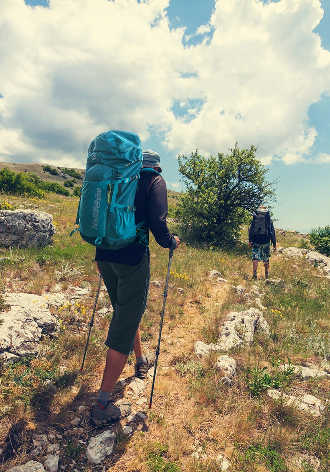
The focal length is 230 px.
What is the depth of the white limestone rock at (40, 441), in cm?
224.8
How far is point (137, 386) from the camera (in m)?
3.213
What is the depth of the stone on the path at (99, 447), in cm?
228.1
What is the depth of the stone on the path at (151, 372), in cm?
345.9
